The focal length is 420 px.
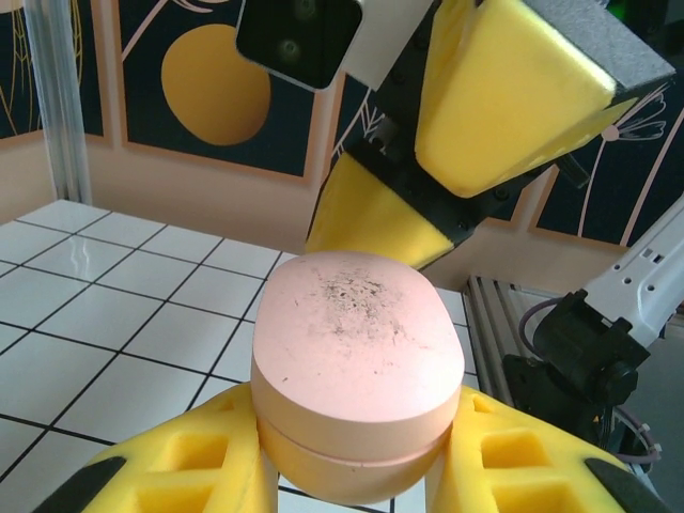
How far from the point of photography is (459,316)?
2.050 ft

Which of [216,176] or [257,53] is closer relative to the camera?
[257,53]

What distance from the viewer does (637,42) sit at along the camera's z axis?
10.0 centimetres

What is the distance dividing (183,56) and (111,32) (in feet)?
0.374

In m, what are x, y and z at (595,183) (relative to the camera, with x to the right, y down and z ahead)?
(0.395, -0.117, 0.647)

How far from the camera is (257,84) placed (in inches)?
25.61

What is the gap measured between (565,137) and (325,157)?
0.616m

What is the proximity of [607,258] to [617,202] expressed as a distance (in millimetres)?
98

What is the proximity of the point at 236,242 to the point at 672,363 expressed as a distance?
0.690 m

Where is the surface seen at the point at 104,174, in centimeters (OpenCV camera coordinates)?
(-42.0, -15.0, 74.8)

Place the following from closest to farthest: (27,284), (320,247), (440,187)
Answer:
(320,247)
(440,187)
(27,284)

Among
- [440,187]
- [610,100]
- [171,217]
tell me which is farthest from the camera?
[171,217]

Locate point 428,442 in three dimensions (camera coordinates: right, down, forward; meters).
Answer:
(0.014, 0.030, 0.067)

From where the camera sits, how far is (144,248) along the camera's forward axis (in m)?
0.632

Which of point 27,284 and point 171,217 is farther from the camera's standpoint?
point 171,217

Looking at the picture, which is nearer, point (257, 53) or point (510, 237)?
point (257, 53)

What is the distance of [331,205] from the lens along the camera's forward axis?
0.153m

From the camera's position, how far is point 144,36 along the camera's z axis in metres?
0.637

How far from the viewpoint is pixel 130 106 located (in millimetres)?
687

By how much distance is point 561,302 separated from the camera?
41.1 centimetres

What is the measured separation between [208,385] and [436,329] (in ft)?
1.313

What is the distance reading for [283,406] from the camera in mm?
65

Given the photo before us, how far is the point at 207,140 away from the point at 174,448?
2.291 ft
